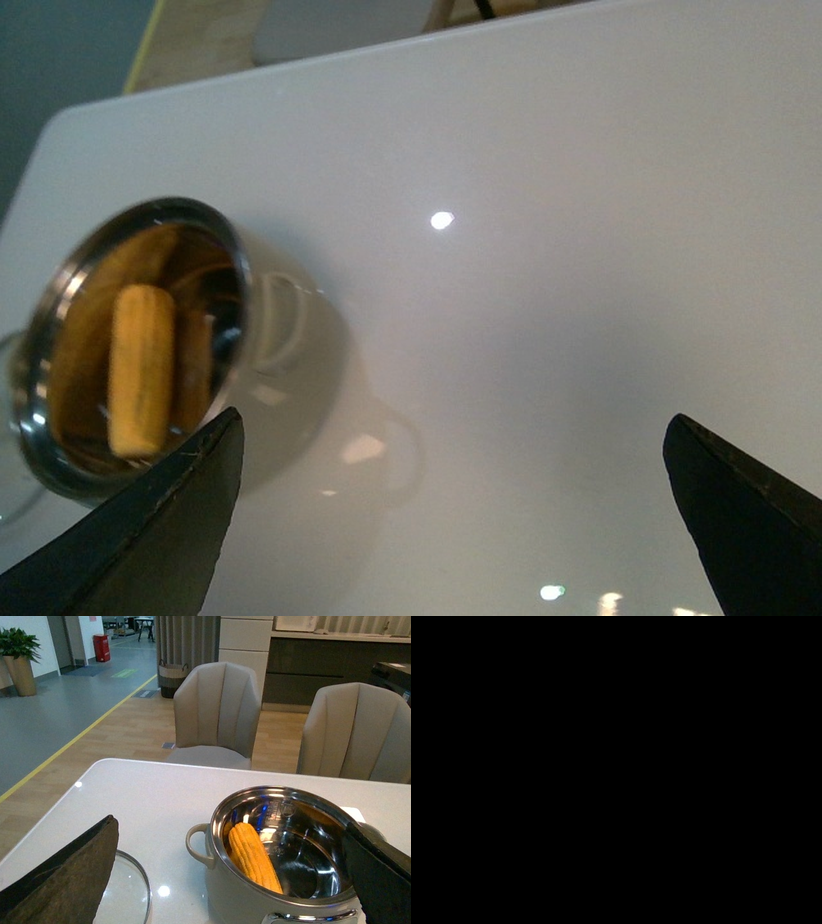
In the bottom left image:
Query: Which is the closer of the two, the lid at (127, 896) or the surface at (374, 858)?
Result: Looks like the surface at (374, 858).
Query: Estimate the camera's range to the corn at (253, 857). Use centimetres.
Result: Around 40 centimetres.
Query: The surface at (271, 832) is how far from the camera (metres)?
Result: 0.49 metres, roughly.
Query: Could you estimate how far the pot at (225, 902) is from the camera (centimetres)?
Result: Estimated at 37 centimetres.
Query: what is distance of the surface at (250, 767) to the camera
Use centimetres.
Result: Close to 139 centimetres.
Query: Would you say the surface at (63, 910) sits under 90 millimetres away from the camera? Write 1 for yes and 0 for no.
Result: 1
